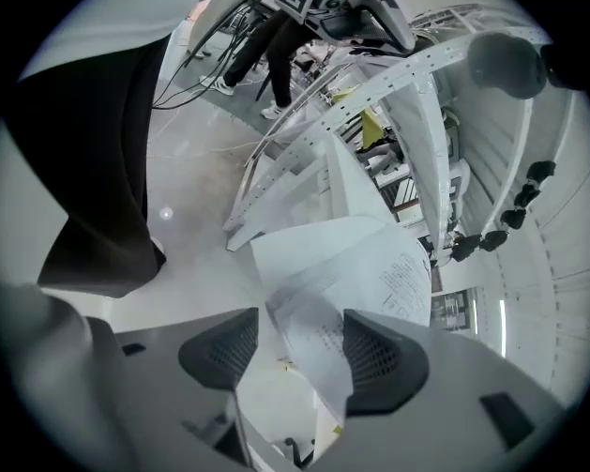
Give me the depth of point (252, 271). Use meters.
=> 0.832 meters
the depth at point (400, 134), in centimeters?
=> 66.9 centimeters
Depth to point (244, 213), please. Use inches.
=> 25.5 inches
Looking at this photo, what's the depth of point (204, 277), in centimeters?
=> 65.8 centimeters
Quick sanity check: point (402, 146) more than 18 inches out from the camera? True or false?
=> true
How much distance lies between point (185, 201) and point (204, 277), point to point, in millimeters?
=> 442 millimeters
